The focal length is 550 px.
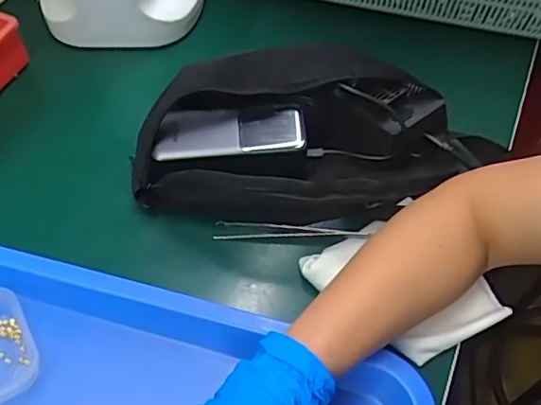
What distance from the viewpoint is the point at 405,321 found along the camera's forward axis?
0.364m

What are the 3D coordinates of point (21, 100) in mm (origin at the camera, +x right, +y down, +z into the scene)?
(-256, -105, 569)

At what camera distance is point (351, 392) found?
398mm

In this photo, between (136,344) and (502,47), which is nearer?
(136,344)

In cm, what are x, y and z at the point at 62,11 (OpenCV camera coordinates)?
(-21.2, -19.4, 56.4)

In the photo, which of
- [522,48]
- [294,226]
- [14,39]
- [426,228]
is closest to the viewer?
[426,228]

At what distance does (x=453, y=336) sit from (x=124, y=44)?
436 millimetres

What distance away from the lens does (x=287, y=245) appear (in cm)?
46.5

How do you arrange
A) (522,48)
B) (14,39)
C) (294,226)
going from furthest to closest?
(522,48)
(14,39)
(294,226)

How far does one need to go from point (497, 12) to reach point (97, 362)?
1.724 feet

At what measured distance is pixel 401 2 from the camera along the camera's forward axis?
616 millimetres

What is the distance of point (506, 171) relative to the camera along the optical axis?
0.395 m

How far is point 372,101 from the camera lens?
476mm

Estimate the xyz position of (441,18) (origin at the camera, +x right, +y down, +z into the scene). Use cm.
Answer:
(19.2, -20.7, 62.2)

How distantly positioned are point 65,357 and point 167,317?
0.275 feet

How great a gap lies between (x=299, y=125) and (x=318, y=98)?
3.8 centimetres

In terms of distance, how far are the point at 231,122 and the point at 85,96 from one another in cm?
18.7

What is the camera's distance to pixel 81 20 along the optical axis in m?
0.566

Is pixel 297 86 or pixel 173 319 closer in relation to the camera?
pixel 173 319

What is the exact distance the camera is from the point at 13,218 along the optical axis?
489 millimetres

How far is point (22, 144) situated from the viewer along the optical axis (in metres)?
0.524

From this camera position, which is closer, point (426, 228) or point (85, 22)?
point (426, 228)

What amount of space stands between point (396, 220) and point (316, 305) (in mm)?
93
